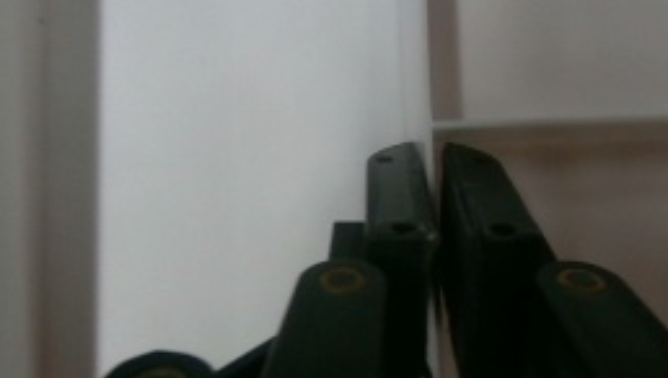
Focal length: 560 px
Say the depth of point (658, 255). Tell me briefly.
Estimated at 17.5 centimetres.
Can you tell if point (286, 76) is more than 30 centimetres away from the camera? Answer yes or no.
no
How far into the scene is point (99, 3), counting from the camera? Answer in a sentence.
I'd estimate 17.7 centimetres.
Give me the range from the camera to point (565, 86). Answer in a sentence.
I'd say 17.8 centimetres.
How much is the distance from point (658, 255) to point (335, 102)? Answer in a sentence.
It's about 11.5 centimetres.
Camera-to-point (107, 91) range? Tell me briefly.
Approximately 17.8 centimetres.
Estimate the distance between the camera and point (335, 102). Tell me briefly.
Estimated at 17.4 centimetres.
